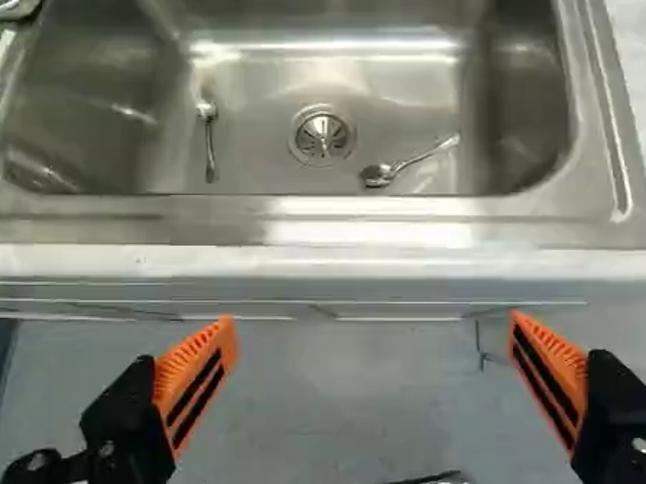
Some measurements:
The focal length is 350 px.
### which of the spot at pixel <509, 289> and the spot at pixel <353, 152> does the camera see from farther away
the spot at pixel <353, 152>

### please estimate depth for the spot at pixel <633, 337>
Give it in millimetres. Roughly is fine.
361 millimeters

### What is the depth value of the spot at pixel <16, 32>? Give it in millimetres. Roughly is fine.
388 millimeters

